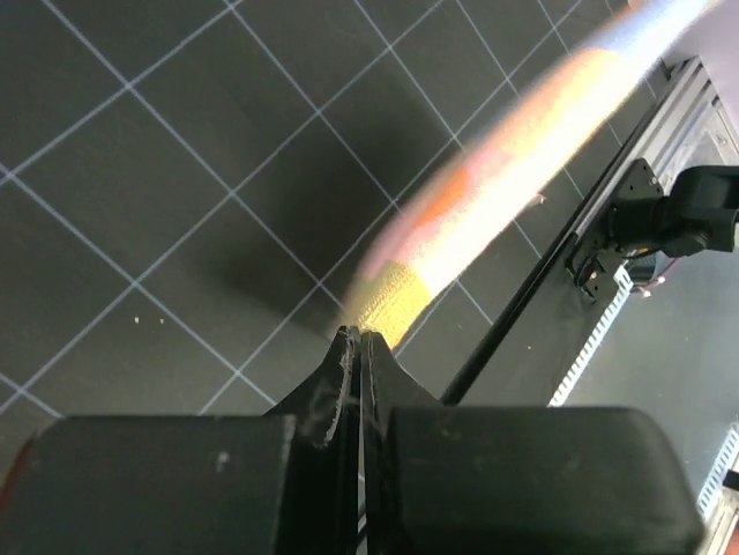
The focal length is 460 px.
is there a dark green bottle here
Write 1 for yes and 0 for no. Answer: 0
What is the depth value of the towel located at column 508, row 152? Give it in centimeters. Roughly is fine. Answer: 16 centimetres
